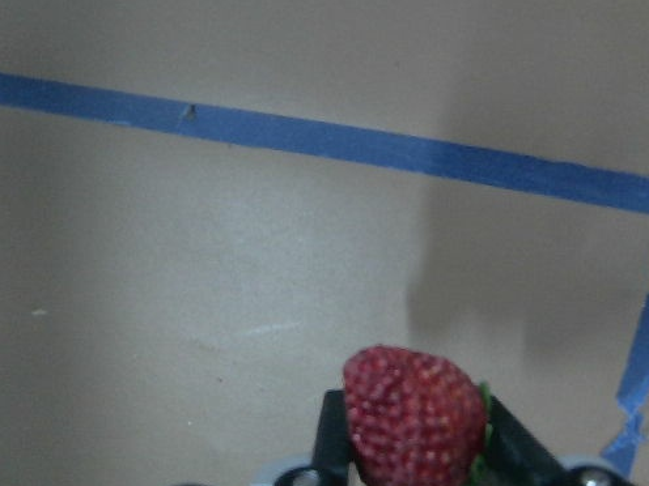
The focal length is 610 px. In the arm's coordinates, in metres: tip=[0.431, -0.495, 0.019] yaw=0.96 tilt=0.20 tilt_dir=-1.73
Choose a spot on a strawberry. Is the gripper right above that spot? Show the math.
Strawberry: pixel (416, 417)
Where the gripper would land: (414, 428)
Error right in the image ≈ 0.003 m
Error up in the image ≈ 0.019 m
Image right, in the arm's axes = (cos(yaw), sin(yaw)) = (cos(0.96), sin(0.96)) = (0.574, 0.819)
Image up, in the arm's axes = (-sin(yaw), cos(yaw)) = (-0.819, 0.574)
Move = error right × image right + error up × image up = 0.003 × (0.574, 0.819) + 0.019 × (-0.819, 0.574) = (-0.014, 0.013) m
Goal = tip + move = (0.431, -0.495) + (-0.014, 0.013) = (0.417, -0.482) m
Length of the move = √((-0.014)² + 0.013²) = 0.019 m
Lined up (within 0.02 m)? 0.019 < 0.02, so yes
